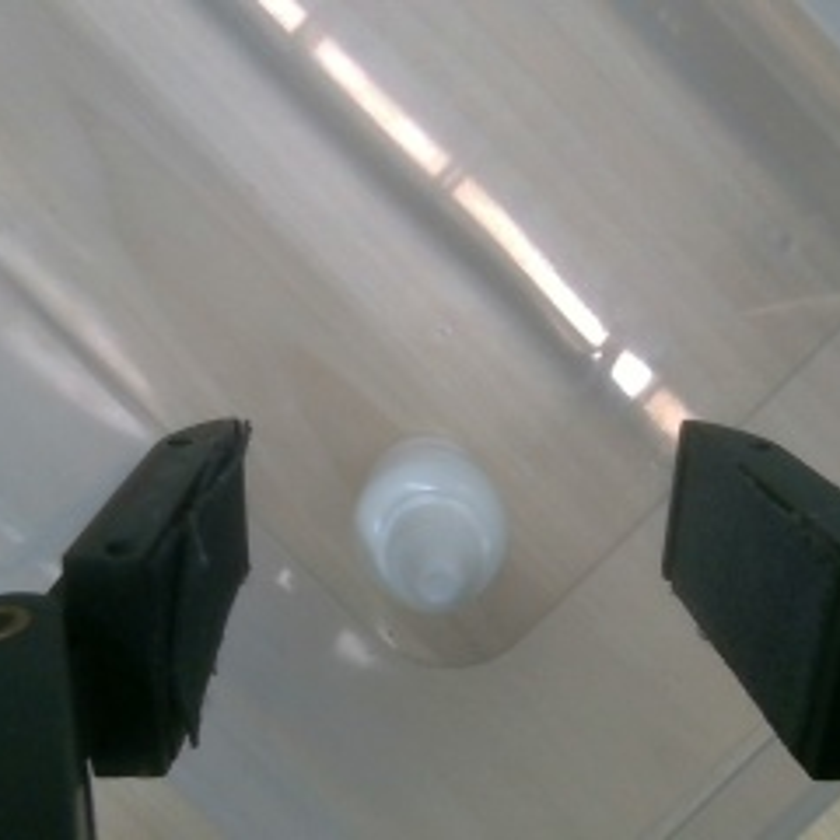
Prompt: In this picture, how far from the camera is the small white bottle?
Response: The depth is 20.6 cm.

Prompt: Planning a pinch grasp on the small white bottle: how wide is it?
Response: Approximately 3.9 cm.

